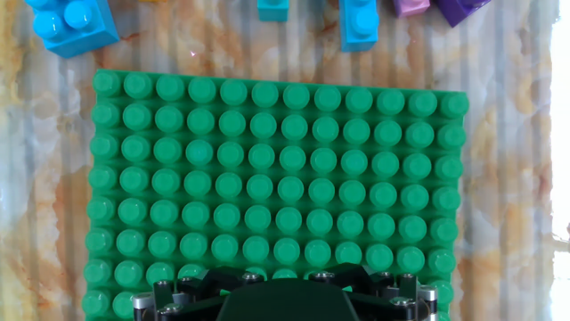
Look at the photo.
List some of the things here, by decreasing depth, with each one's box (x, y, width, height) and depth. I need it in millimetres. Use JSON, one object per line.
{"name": "green building block baseplate", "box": [82, 70, 386, 250], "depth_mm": 404}
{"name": "blue toy brick", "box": [26, 0, 93, 58], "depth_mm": 399}
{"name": "blue toy brick", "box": [339, 0, 40, 52], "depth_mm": 390}

